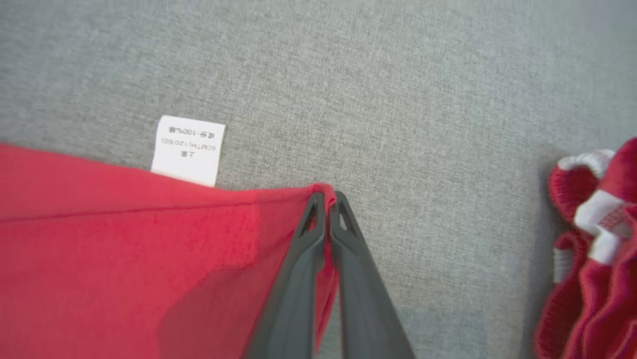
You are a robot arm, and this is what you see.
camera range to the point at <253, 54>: 11 centimeters.
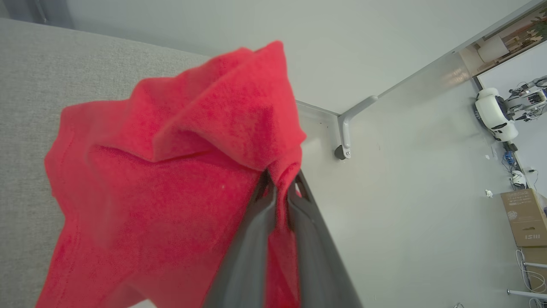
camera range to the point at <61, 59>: 21 centimeters.
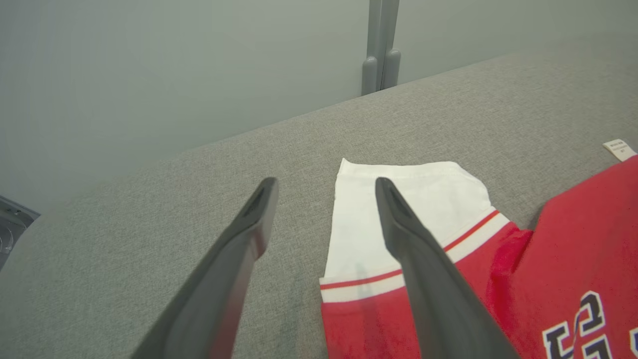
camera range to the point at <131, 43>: 43 centimeters.
